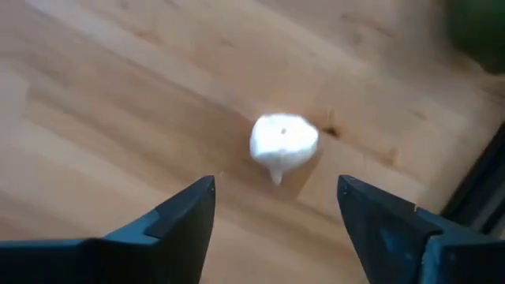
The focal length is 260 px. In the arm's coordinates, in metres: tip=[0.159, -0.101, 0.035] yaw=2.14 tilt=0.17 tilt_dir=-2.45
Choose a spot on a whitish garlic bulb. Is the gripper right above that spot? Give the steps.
Whitish garlic bulb: pixel (285, 136)
Spot straight below the gripper: (278, 169)
Error right in the image ≈ 0.003 m
Error up in the image ≈ 0.018 m
Image right, in the arm's axes = (cos(yaw), sin(yaw)) = (cos(2.14), sin(2.14)) = (-0.539, 0.842)
Image up, in the arm's axes = (-sin(yaw), cos(yaw)) = (-0.842, -0.539)
Move = error right · image right + error up · image up = 0.003 · (-0.539, 0.842) + 0.018 · (-0.842, -0.539) = (-0.017, -0.007) m
New position = tip + move = (0.159, -0.101) + (-0.017, -0.007) = (0.142, -0.108) m
Distance to move = √((-0.017)² + (-0.007)²) = 0.018 m
Lined up (within 0.02 m)? 0.018 < 0.02, so yes
